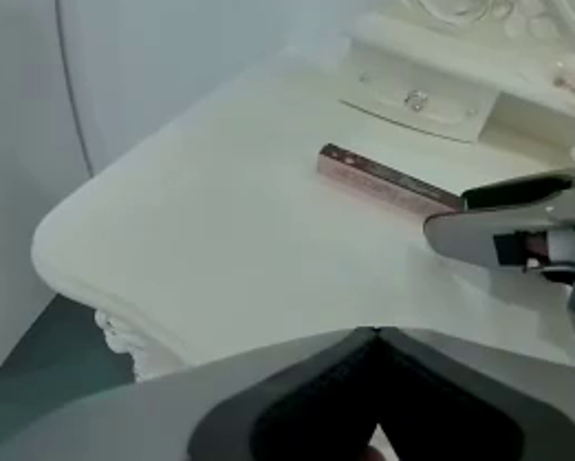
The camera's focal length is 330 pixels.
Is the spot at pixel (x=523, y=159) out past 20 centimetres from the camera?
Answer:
yep
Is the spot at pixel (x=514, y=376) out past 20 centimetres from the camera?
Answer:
nope
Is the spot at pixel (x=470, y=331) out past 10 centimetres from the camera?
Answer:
yep
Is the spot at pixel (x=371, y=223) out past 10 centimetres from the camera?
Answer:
yep
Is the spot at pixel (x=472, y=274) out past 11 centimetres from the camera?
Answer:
yep
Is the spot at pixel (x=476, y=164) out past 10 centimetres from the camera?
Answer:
yep
